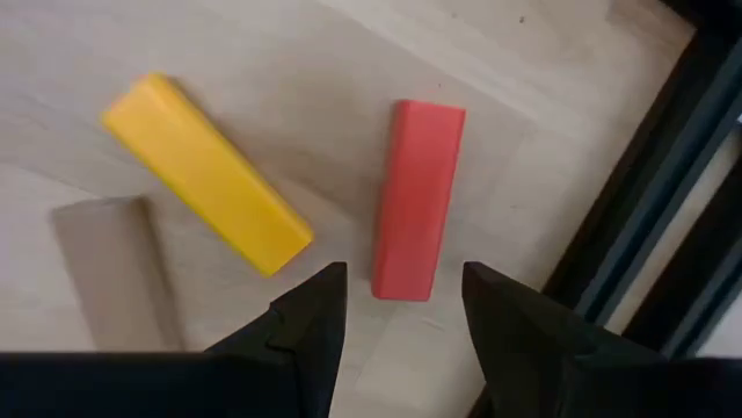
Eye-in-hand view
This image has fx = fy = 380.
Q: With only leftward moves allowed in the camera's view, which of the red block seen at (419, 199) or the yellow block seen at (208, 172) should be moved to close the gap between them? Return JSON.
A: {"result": "the red block"}
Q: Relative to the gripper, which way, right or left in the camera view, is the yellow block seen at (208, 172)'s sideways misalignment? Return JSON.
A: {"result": "left"}
